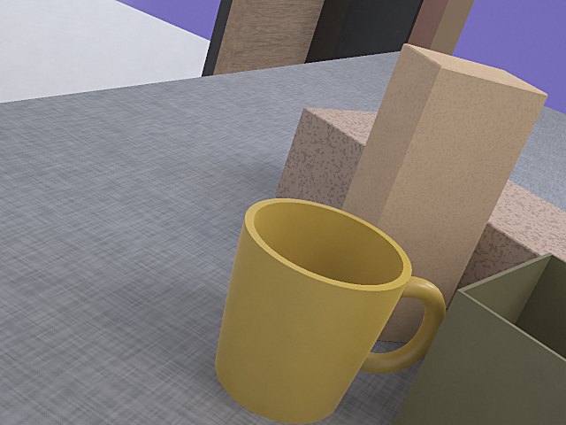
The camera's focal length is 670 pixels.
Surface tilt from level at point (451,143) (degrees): 90
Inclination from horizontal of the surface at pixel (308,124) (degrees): 90
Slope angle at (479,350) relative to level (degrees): 90
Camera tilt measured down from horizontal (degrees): 23
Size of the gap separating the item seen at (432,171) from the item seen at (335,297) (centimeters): 1.5
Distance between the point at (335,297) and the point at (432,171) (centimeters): 10.5
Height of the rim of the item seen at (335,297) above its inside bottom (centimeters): 7.5
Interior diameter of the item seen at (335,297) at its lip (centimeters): 7.0
